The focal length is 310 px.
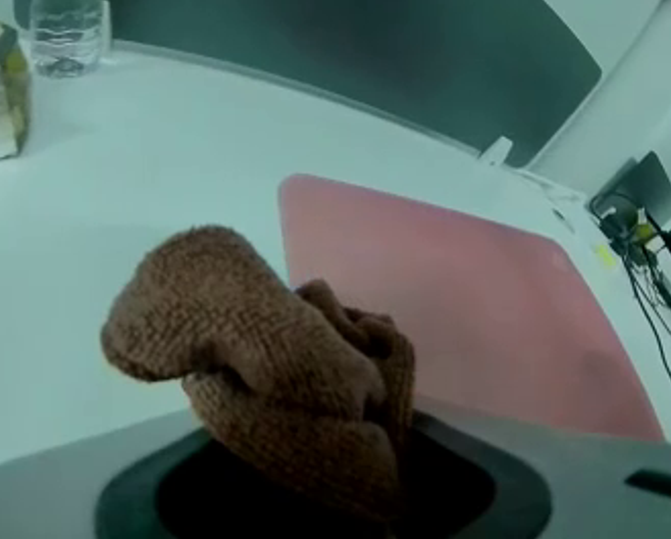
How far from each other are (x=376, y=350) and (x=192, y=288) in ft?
0.21

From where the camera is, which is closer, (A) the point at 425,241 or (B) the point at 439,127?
(A) the point at 425,241

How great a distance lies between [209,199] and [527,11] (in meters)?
0.44

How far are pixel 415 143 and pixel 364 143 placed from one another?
107 mm

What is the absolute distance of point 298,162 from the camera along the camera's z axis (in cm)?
24.5

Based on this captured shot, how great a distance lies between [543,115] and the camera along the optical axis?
42.8cm

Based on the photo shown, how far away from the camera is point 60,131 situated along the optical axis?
0.510 ft

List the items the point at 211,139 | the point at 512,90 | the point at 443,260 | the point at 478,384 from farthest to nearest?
the point at 512,90 > the point at 443,260 > the point at 211,139 > the point at 478,384

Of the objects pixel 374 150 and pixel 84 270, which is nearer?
pixel 84 270

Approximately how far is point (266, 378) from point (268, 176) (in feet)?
0.60

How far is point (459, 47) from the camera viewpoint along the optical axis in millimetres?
318

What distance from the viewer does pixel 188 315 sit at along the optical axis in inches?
2.35

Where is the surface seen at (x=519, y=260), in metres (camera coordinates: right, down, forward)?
(0.203, -0.008, 0.315)

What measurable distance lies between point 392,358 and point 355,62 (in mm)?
350

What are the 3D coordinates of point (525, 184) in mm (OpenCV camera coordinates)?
(375, -162, 542)

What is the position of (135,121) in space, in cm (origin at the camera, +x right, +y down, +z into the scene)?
(-15.1, -11.1, 19.2)

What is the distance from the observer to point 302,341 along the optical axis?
0.216ft

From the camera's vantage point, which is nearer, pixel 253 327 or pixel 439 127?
pixel 253 327

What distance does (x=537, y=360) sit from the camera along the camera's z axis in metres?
0.23

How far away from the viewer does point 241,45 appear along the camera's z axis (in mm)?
274

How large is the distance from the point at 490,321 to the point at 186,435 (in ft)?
0.73

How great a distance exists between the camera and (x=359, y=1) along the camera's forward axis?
25.7 centimetres

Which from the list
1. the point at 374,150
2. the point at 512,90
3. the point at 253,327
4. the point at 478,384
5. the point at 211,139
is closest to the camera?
the point at 253,327
